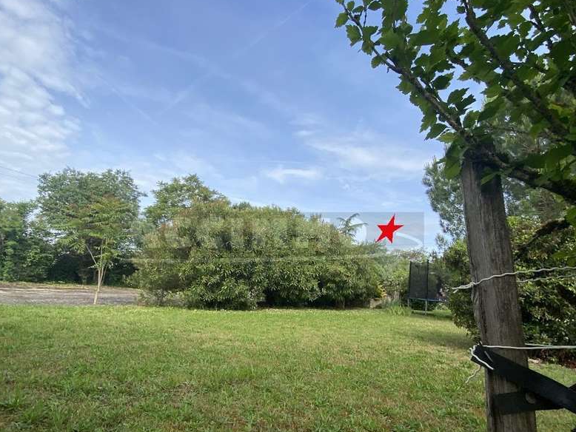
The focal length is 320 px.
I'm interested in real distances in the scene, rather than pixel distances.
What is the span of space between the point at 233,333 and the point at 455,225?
1286 centimetres

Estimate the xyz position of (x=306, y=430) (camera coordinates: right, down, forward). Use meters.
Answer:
(0.13, 1.51, 2.13)

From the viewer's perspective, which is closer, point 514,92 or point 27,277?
point 514,92

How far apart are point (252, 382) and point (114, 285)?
21494 millimetres

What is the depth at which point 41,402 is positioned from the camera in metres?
2.20

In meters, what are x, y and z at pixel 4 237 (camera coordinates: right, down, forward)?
(-16.86, 1.33, 17.91)

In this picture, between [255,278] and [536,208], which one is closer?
[536,208]

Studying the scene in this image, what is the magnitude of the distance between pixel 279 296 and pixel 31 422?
8987 mm

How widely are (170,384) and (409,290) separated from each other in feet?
32.1

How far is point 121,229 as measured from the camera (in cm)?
1496

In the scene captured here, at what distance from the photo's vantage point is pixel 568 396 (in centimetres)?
86

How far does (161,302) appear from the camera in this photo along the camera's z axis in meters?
10.2

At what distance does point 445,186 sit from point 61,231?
2183 centimetres

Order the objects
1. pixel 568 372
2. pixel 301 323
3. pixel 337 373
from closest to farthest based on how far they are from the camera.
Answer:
pixel 337 373, pixel 568 372, pixel 301 323

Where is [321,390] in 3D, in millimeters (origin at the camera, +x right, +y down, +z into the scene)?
(307, 1648, 2878)

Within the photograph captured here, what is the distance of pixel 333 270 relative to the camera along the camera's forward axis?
10990 mm

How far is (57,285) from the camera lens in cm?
1784

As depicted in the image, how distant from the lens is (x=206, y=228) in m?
9.65

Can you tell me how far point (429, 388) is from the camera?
3108 millimetres

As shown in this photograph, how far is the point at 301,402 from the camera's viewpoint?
102 inches

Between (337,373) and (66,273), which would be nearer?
(337,373)

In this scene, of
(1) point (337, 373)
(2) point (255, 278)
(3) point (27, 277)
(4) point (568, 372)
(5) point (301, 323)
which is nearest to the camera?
(1) point (337, 373)

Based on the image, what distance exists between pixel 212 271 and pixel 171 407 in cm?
715
